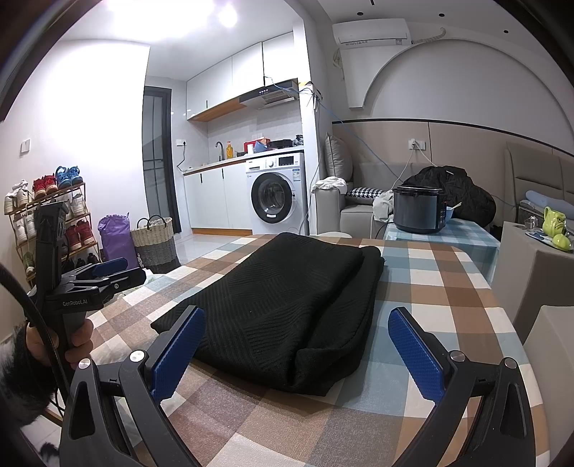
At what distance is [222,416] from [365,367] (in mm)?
161

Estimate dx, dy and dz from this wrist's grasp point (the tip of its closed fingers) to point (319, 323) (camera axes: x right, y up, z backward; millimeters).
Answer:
(28, -56, -132)

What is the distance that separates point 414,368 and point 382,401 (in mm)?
137

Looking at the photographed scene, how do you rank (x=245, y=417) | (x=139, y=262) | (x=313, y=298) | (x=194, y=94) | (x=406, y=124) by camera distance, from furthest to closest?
1. (x=194, y=94)
2. (x=406, y=124)
3. (x=139, y=262)
4. (x=313, y=298)
5. (x=245, y=417)

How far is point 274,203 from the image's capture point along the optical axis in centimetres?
220.1

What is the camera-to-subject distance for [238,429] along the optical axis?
0.15m

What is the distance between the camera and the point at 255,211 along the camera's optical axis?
228.2 cm

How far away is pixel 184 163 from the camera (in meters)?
2.80

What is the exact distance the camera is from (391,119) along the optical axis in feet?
6.44

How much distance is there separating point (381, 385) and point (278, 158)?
2.14 m

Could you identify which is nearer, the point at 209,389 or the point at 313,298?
the point at 209,389

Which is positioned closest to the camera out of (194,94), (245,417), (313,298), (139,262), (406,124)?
(245,417)

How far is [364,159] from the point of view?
2210 millimetres

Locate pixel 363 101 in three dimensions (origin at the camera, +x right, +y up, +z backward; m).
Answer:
(0.757, 1.652, -1.990)

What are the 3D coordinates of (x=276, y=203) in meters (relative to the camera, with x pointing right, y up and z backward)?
(-0.195, 0.448, -2.186)

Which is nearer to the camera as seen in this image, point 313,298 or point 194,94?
point 313,298

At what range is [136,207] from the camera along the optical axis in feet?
5.45

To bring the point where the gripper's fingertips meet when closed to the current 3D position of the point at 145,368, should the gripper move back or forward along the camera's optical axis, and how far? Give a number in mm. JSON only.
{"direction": "back", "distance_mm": 70}

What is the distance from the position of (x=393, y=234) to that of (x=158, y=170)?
9.684 ft

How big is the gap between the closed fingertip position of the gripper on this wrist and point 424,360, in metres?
0.08

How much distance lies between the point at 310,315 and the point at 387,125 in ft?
8.09

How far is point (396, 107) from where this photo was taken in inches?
74.40

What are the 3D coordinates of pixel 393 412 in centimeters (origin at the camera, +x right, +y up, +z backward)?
(9.2, -15.4, -15.0)

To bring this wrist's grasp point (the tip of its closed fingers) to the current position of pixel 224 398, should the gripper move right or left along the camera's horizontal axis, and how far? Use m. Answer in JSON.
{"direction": "left", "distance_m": 0.076}

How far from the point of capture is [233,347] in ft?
0.71

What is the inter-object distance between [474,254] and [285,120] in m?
2.59

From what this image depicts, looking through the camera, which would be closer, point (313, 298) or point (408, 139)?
point (313, 298)
